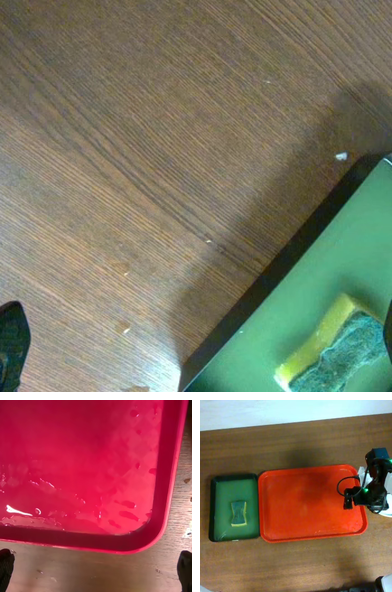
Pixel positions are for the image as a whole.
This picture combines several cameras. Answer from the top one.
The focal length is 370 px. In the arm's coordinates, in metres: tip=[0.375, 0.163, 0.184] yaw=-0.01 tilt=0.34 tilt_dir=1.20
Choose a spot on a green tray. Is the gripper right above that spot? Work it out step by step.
Green tray: at (209, 358)
Spot straight below the gripper: (178, 199)
Gap right in the image ≈ 0.022 m
Gap up in the image ≈ -0.124 m
Image right, in the arm's axes = (cos(yaw), sin(yaw)) = (cos(-0.01), sin(-0.01)) = (1.000, -0.010)
Image up, in the arm's axes = (-sin(yaw), cos(yaw)) = (0.010, 1.000)
Move = gap right × image right + gap up × image up = 0.022 × (1.000, -0.010) + (-0.124) × (0.010, 1.000) = (0.021, -0.124) m
New position = tip + move = (0.375, 0.163) + (0.021, -0.124) = (0.396, 0.039) m
Length of the move = √(0.021² + (-0.124)²) = 0.126 m
Lined up (within 0.02 m)? 0.126 ≥ 0.02, so no
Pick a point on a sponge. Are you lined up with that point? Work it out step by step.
Sponge: at (336, 349)
Spot straight below the gripper: (178, 199)
Gap right in the image ≈ 0.126 m
Gap up in the image ≈ -0.122 m
Image right, in the arm's axes = (cos(yaw), sin(yaw)) = (cos(-0.01), sin(-0.01)) = (1.000, -0.010)
Image up, in the arm's axes = (-sin(yaw), cos(yaw)) = (0.010, 1.000)
Move = gap right × image right + gap up × image up = 0.126 × (1.000, -0.010) + (-0.122) × (0.010, 1.000) = (0.125, -0.123) m
New position = tip + move = (0.375, 0.163) + (0.125, -0.123) = (0.500, 0.040) m
Length of the move = √(0.125² + (-0.123)²) = 0.175 m
Lined up (within 0.02 m)? 0.175 ≥ 0.02, so no
